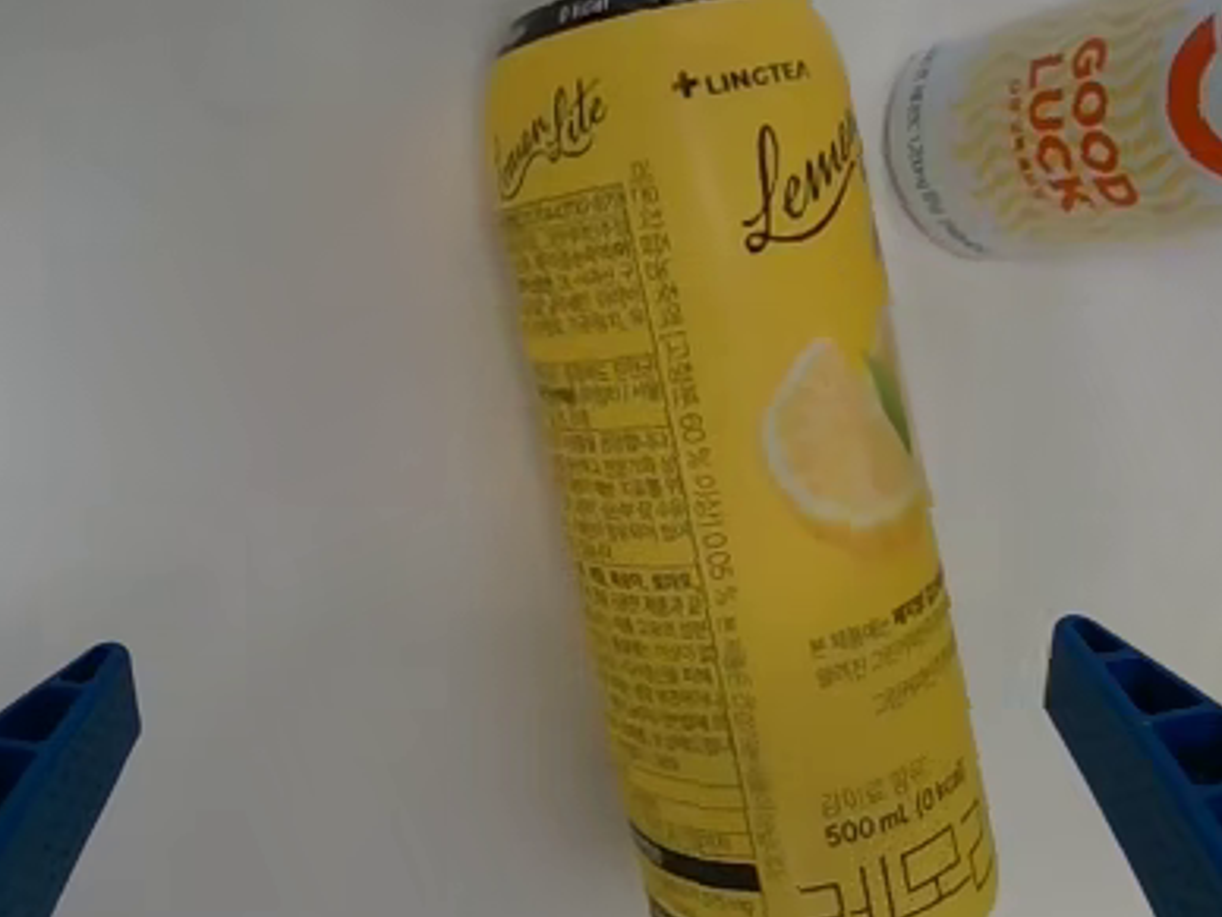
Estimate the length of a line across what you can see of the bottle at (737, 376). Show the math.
True size ≈ 6.1 cm
Edges: (536, 415), (892, 347)
Size in pixels = √((892 - 536)² + (415 - 347)²) = 362 px
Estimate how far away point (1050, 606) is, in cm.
30.4
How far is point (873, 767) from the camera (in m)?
0.194
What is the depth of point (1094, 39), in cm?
23.1
